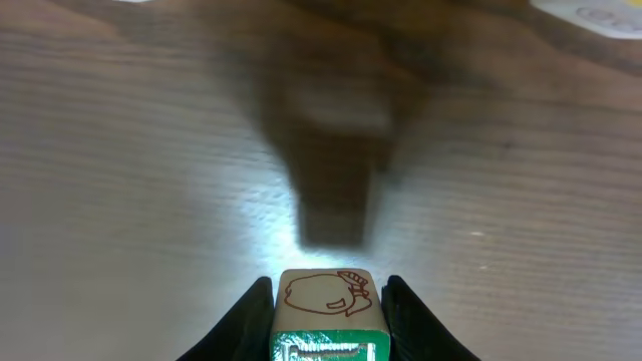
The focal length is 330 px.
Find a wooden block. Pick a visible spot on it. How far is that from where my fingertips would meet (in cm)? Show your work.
Where the fingertips would meet: pixel (320, 296), depth ≈ 9.5 cm
Wooden block: pixel (328, 327), depth ≈ 7.5 cm
Forward = object depth − fingertip depth = 7.5 − 9.5 = -2.0 cm
Right of the fingertips ≈ 0.2 cm
Down from the fingertips ≈ 0.0 cm
Distance = √(forward² + right² + down²) = √((-2.0)² + 0.2² + 0.0²) = 2.0 cm
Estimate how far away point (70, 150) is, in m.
0.115
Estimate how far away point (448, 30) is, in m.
0.095
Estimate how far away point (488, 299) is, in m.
0.139
